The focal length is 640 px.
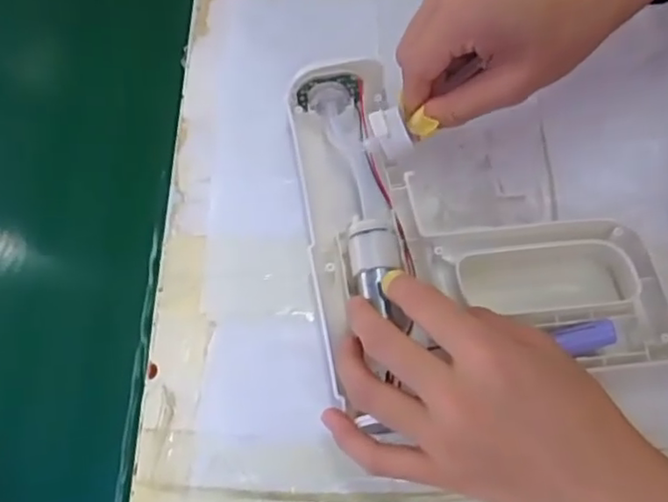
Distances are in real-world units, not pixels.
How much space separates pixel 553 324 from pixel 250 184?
19.6 centimetres

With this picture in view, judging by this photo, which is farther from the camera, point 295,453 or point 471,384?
point 295,453

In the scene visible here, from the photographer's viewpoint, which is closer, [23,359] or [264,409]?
[264,409]

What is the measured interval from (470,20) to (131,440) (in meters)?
0.28

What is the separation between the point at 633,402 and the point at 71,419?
13.44 inches

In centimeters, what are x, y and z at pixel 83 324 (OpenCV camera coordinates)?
(-16.9, 5.0, 43.7)

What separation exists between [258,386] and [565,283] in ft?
0.60

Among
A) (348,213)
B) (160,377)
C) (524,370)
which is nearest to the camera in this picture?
(524,370)

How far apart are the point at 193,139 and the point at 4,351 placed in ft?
0.59

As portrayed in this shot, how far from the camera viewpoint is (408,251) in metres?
0.36

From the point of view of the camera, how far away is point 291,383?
1.134 ft

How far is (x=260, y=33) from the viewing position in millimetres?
452

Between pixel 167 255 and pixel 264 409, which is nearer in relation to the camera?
pixel 264 409

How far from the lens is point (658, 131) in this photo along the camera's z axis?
402 millimetres

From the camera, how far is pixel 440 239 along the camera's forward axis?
350mm

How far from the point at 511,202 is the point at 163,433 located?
0.785ft

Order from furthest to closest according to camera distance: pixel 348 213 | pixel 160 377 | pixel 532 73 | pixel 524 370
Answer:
pixel 348 213 → pixel 160 377 → pixel 532 73 → pixel 524 370

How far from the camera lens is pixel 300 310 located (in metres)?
0.36

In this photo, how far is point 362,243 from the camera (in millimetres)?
338

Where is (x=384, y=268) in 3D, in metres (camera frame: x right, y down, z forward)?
(0.026, 0.009, 0.331)

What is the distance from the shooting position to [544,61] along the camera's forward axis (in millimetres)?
310

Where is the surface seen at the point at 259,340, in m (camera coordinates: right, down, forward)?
(-0.042, 0.050, 0.355)

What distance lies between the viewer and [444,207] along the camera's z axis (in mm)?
384
